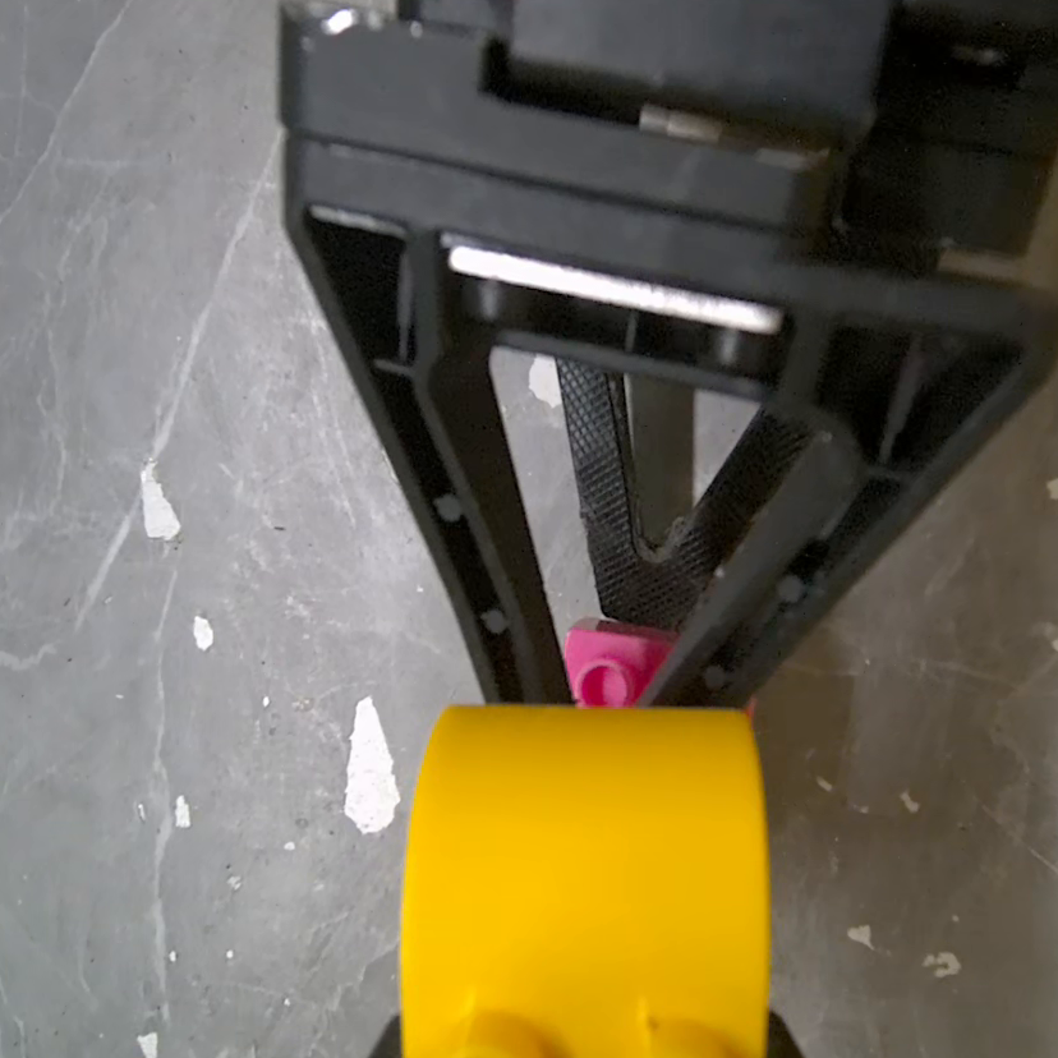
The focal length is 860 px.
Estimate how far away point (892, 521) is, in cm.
8.9
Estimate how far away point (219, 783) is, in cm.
18.7
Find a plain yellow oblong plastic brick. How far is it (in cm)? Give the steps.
Pixel: (588, 861)
Opposite edges: (403, 1017), (766, 1024)
Span in pixels = √((766 − 403)² + (1024 − 1017)²) = 363 px
Real span ≈ 3.1 cm
Depth = focal length × real span ÷ span in pixels = 860 × 3.1 ÷ 363 = 7.3 cm
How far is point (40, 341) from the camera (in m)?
0.19
